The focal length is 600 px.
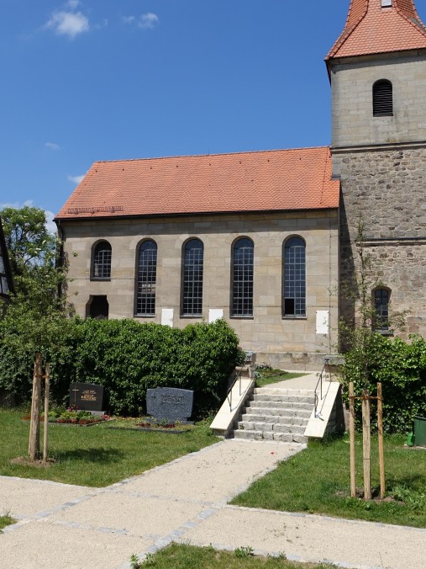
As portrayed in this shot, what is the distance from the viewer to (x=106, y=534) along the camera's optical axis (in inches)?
278

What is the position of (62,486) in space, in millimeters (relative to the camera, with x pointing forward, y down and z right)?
(9339, 3117, -2328)

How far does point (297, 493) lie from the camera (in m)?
9.31

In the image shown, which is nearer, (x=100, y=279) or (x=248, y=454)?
(x=248, y=454)

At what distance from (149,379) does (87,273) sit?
13.6 meters

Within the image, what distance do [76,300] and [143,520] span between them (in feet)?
77.7

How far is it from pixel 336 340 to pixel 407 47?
1401cm

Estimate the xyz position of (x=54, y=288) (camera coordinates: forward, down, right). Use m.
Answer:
(11.50, 0.07, -3.07)

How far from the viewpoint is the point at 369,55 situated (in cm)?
2837

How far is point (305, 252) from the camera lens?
27.8 metres

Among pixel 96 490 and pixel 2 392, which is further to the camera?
pixel 2 392

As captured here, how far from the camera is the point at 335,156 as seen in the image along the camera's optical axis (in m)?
28.7

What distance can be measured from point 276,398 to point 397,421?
3.38 meters

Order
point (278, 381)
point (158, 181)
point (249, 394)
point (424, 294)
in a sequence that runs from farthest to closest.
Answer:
point (158, 181), point (424, 294), point (278, 381), point (249, 394)

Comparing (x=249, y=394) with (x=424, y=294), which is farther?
(x=424, y=294)

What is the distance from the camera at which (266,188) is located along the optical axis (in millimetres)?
29166

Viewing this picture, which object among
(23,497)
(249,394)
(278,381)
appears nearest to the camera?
(23,497)

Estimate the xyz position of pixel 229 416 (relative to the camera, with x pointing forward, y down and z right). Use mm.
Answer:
(15811, 3412, 429)

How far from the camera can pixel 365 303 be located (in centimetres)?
1002

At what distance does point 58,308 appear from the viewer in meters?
11.9

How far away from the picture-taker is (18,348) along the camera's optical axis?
12.0 meters

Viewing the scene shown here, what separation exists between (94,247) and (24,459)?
20.6 m

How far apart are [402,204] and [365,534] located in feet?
72.9
